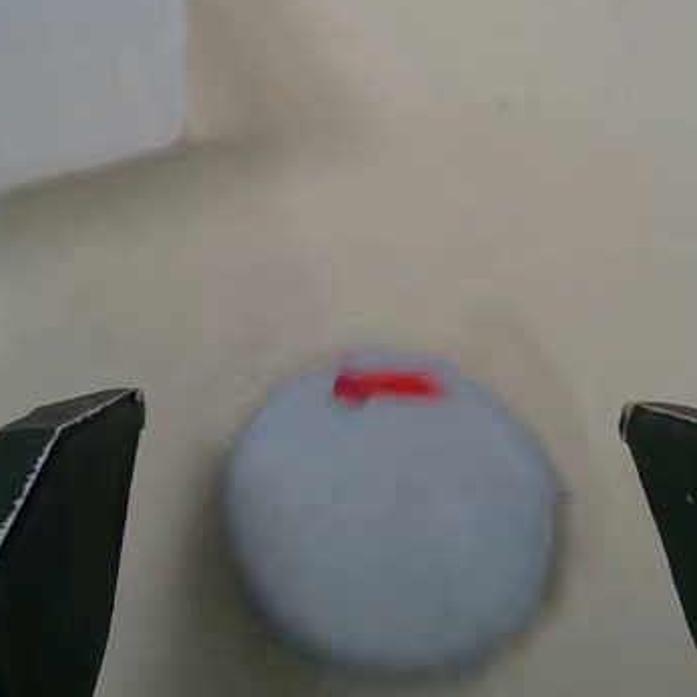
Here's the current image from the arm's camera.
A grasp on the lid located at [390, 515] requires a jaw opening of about 5 centimetres.
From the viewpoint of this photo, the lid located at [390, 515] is 12 centimetres away.
